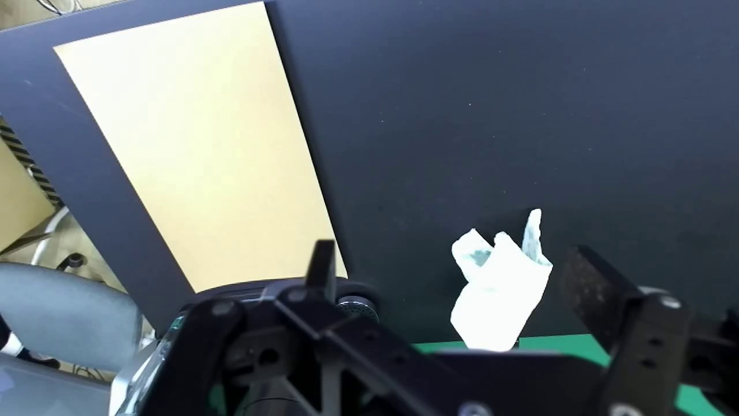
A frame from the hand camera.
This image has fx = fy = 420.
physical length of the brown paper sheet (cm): 45.0
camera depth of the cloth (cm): 56.3
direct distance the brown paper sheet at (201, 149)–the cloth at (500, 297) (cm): 48.1
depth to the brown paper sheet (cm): 63.9
